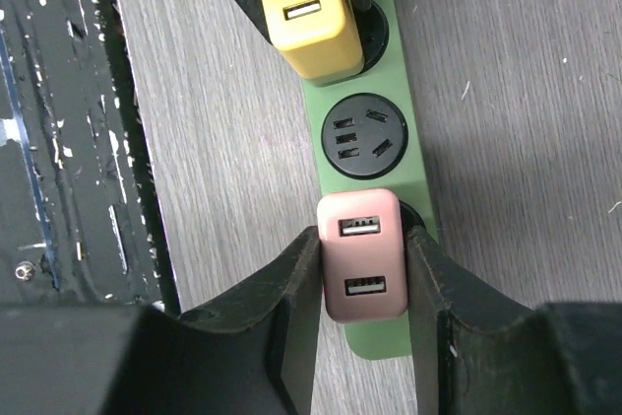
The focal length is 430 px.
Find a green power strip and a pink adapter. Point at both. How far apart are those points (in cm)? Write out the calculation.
Green power strip: pixel (378, 340), depth ≈ 17.0 cm
Pink adapter: pixel (360, 227), depth ≈ 13.0 cm
Offset across the image ≈ 5.0 cm
Depth offset = 17.0 - 13.0 = 4.0 cm
Total distance = √(offset across the image² + depth offset²) = √(5.0² + 4.0²) = 6.4 cm
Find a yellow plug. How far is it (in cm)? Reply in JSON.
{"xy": [314, 35], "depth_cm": 13.6}
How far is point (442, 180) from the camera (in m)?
0.22
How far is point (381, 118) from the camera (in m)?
0.18
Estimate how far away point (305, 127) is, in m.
0.23
